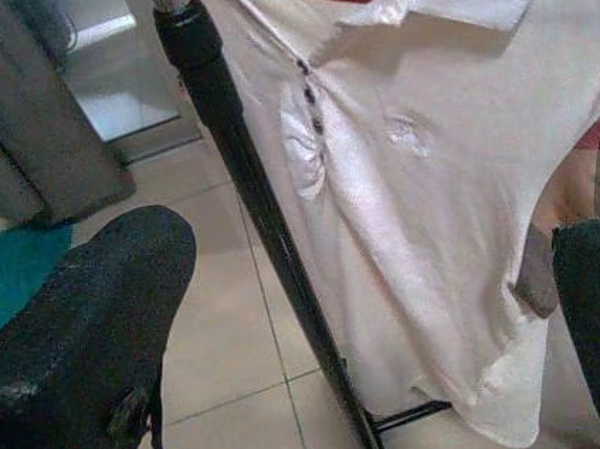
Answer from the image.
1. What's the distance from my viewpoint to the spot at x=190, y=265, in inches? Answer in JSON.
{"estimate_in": 3.9}
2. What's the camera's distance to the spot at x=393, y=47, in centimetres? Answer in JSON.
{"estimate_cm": 31.8}
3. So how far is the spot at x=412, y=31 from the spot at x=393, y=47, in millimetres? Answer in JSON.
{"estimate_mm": 17}
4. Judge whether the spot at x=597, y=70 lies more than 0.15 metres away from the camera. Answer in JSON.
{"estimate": true}
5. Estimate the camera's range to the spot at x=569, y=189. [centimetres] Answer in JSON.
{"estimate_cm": 33.2}
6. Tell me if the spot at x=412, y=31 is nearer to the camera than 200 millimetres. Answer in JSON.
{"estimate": false}
